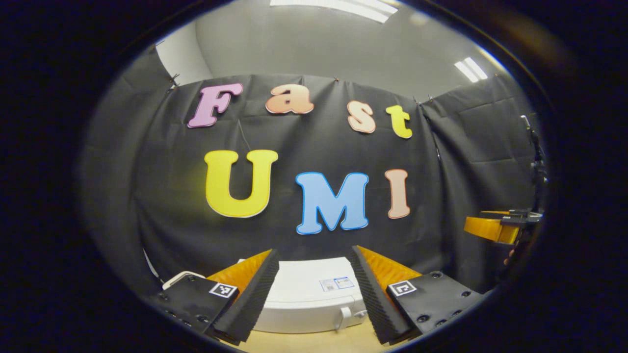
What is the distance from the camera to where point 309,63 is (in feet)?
5.06

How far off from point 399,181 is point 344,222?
0.42 m

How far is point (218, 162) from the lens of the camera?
2.013 ft

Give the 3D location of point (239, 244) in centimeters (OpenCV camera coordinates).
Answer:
(-32.0, 32.2, 56.5)

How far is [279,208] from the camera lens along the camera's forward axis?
2.132 ft

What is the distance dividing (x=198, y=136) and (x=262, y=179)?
1.479 ft

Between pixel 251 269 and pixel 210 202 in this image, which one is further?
pixel 210 202

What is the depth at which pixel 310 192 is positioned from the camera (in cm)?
68.9

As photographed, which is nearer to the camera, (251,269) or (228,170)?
(251,269)

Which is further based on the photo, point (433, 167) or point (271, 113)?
point (433, 167)

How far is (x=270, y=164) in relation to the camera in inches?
26.49

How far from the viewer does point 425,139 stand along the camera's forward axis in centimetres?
93.2

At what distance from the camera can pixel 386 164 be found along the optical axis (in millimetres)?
823

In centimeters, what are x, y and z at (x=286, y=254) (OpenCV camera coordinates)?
(-11.8, 37.9, 61.0)

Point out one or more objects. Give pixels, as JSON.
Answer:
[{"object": "white microwave oven", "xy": [304, 299]}]

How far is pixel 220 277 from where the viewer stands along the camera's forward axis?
3.01 inches

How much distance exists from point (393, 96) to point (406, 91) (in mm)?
1137

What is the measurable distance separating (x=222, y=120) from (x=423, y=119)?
1450mm
